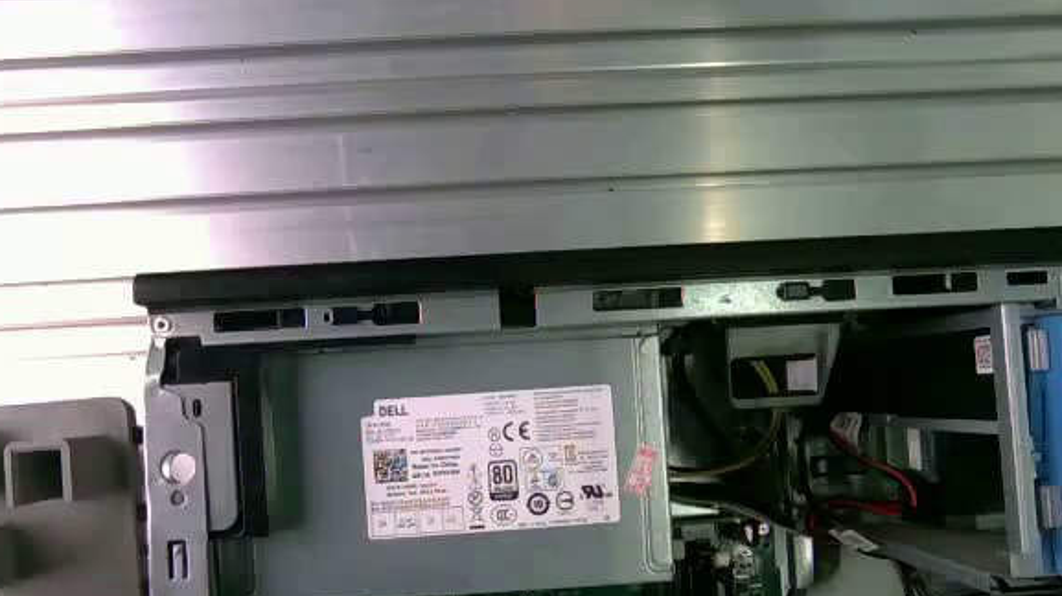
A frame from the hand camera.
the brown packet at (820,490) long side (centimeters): not found
